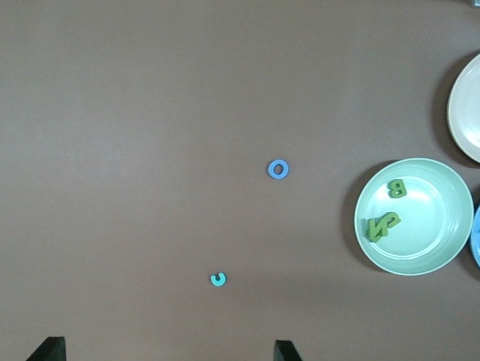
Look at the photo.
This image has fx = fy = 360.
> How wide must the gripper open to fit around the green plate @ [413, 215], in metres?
Probably around 0.198 metres.
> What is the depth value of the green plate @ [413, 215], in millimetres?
Around 610 millimetres.
